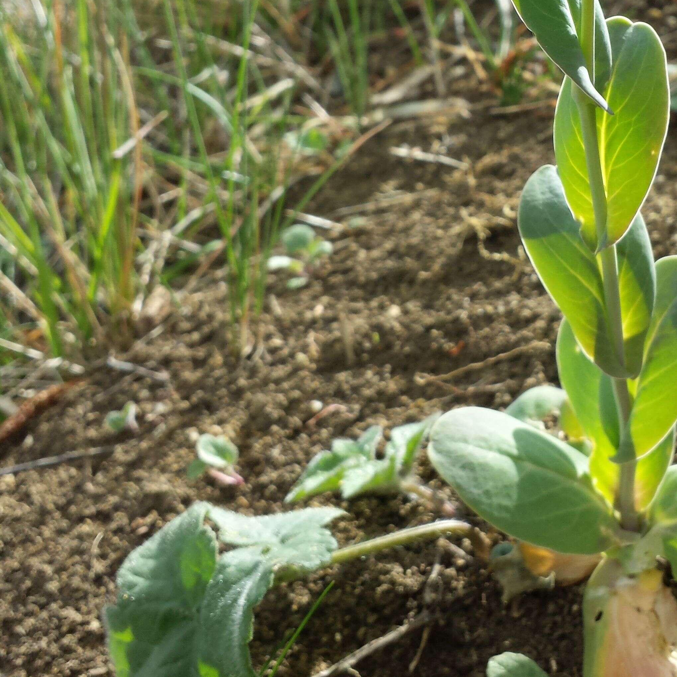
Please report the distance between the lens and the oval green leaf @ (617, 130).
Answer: approx. 0.271 metres
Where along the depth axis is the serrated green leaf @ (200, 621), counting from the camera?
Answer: approx. 0.294 metres
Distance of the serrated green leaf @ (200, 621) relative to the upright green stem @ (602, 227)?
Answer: approx. 0.120 metres
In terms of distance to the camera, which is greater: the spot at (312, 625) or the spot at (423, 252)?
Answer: the spot at (423, 252)
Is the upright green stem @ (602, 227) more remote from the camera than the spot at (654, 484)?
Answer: no
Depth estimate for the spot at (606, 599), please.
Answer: approx. 0.305 metres
